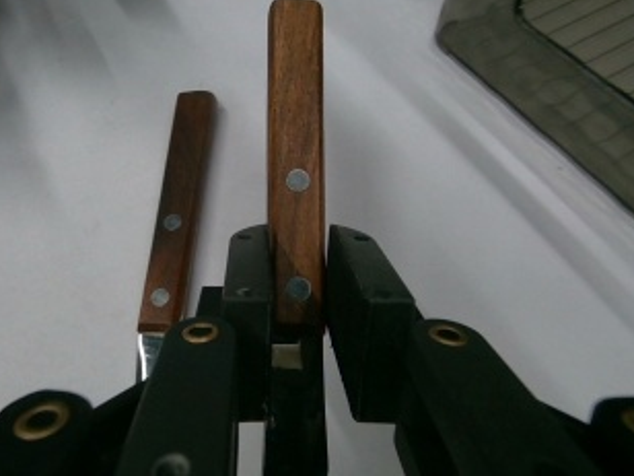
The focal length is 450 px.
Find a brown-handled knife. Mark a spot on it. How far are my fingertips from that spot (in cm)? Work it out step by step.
Where the fingertips would meet: pixel (288, 255), depth ≈ 11.2 cm
Brown-handled knife: pixel (171, 250), depth ≈ 14.5 cm
Ahead = object depth - fingertip depth = 14.5 - 11.2 = 3.3 cm
Right of the fingertips ≈ -3.5 cm
Down from the fingertips ≈ 0.0 cm
Distance = sqrt(ahead^2 + right^2 + down^2) = sqrt(3.3^2 + (-3.5)^2 + 0.0^2) = 4.8 cm
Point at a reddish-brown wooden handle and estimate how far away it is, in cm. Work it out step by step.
Location: (297, 221)
Edges: (268, 163), (322, 163)
Size in the image = 322 - 268 = 54 px
Physical size ≈ 1.1 cm
Depth = focal length * physical size / size in the image = 450 * 1.1 / 54 = 9.2 cm
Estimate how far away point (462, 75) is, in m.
0.18
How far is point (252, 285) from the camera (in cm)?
7.6
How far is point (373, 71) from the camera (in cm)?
18.8
